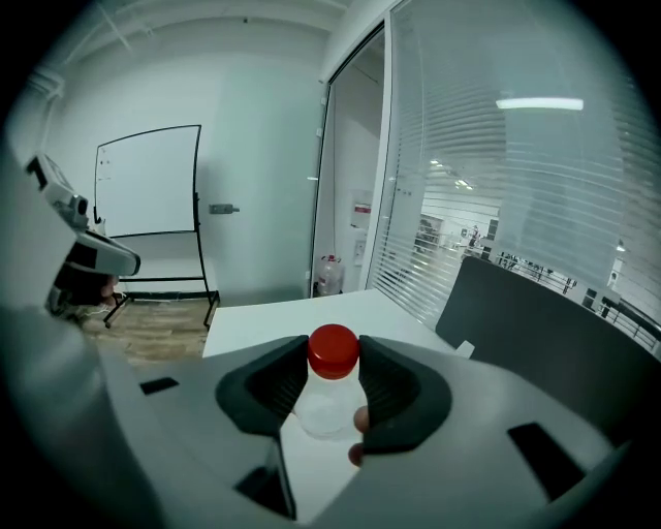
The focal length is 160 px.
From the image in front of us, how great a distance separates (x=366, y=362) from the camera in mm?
86

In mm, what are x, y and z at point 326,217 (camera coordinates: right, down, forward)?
(-63, -488, 1778)

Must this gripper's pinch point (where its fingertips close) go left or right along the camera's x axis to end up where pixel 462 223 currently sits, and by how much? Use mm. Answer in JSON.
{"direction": "right", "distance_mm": 376}

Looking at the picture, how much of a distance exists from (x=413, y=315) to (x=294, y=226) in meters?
1.232

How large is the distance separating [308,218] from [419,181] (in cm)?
112.2

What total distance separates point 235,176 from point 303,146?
63.6 cm

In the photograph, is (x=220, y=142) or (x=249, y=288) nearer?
(x=220, y=142)

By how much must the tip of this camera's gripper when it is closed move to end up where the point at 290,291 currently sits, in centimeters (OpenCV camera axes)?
(-43.8, 29.7, 150.7)

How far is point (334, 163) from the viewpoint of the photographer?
162.0 cm

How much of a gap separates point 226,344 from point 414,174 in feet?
2.533

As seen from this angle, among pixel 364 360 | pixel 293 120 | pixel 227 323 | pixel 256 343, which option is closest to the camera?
pixel 364 360

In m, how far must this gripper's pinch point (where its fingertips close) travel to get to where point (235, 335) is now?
0.352

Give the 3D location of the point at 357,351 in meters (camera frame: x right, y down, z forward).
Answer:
(0.017, 0.061, 0.092)

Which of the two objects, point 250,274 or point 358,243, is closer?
point 250,274

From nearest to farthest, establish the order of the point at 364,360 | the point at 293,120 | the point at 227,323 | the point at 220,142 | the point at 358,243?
1. the point at 364,360
2. the point at 227,323
3. the point at 220,142
4. the point at 293,120
5. the point at 358,243

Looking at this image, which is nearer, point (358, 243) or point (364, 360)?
point (364, 360)

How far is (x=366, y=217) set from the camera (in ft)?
6.106

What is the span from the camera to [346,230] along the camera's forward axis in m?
1.906

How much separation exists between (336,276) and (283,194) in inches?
42.53

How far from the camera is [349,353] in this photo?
0.090 meters

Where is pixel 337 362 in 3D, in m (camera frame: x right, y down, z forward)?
(0.003, 0.063, 0.085)

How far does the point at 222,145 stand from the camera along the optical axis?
2.972ft

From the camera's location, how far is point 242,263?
1.290 meters

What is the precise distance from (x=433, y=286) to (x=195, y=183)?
1627mm

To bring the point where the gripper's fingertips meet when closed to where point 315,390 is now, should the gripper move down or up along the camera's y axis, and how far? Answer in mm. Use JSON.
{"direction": "down", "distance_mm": 189}

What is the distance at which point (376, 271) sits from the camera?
679 millimetres

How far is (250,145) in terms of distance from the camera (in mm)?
1002
